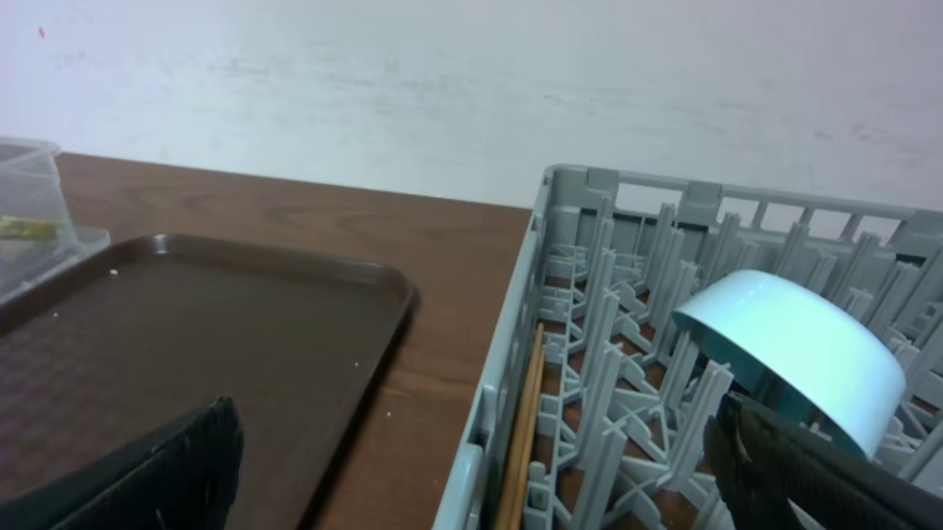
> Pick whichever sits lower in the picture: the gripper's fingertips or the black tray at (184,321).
The gripper's fingertips are lower in the picture.
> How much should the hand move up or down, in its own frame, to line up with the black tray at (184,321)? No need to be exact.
The up/down offset of the black tray at (184,321) from the tool axis, in gripper coordinates, is 0.13 m down.
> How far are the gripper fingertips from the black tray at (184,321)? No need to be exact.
The fingertips are 0.36 m from the black tray at (184,321).
